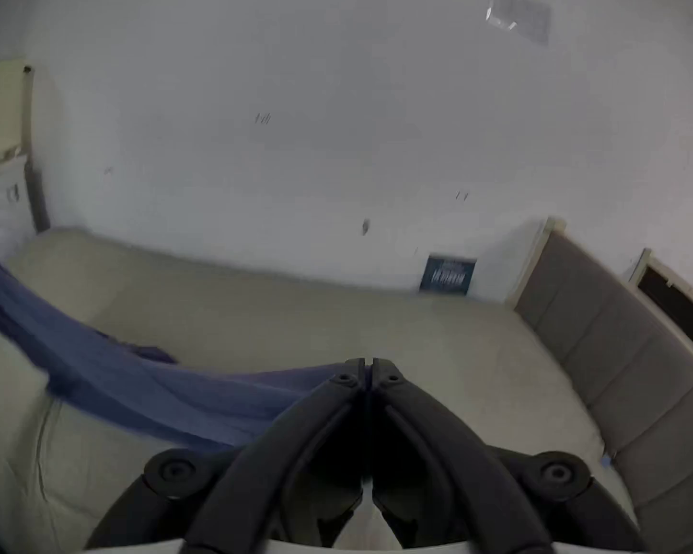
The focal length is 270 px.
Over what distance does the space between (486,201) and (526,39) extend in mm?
535

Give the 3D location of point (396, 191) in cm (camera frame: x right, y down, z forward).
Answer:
(14.0, -24.4, 74.2)

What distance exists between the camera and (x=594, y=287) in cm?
50.3

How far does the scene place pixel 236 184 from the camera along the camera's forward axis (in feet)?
2.420

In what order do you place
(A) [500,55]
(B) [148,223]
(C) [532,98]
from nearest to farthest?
1. (A) [500,55]
2. (C) [532,98]
3. (B) [148,223]

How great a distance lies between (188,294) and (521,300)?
1.028 meters

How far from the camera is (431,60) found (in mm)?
529

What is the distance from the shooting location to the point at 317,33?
501 millimetres

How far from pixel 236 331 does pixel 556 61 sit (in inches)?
46.20

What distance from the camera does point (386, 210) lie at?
2.550 feet

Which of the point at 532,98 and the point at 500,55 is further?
the point at 532,98

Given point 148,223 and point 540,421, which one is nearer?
point 540,421

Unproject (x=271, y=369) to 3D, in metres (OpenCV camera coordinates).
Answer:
(-0.155, 0.192, 0.534)

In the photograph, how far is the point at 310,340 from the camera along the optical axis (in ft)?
2.036

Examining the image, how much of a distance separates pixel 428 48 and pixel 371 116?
0.817ft

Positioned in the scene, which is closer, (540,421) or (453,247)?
(540,421)

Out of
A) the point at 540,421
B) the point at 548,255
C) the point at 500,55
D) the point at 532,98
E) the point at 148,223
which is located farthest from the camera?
the point at 148,223

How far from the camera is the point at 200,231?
2.705 ft

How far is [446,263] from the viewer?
86.8cm

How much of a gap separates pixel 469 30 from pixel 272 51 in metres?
0.535

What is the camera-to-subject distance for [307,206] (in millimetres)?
774

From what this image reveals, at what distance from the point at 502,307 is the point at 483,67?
2.501ft

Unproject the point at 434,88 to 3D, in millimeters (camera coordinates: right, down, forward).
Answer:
(225, -493, 572)
